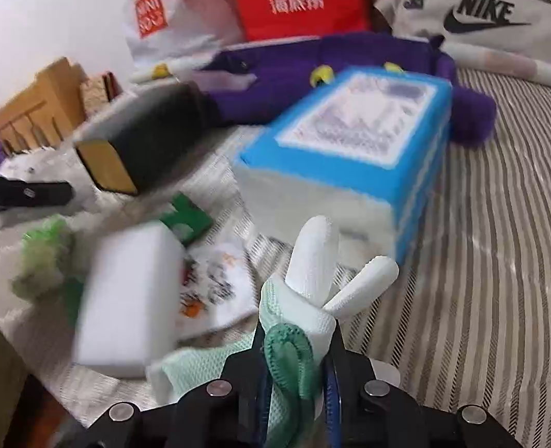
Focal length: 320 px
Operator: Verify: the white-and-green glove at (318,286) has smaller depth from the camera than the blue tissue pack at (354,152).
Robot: Yep.
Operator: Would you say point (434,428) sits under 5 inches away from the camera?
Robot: Yep.
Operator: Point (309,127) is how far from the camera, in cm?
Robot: 17.0 centimeters or so.
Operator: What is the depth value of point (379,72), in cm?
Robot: Its depth is about 22.0 centimeters.
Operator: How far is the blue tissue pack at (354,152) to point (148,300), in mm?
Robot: It's about 123 millimeters.
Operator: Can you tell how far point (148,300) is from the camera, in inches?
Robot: Depth: 5.7 inches.
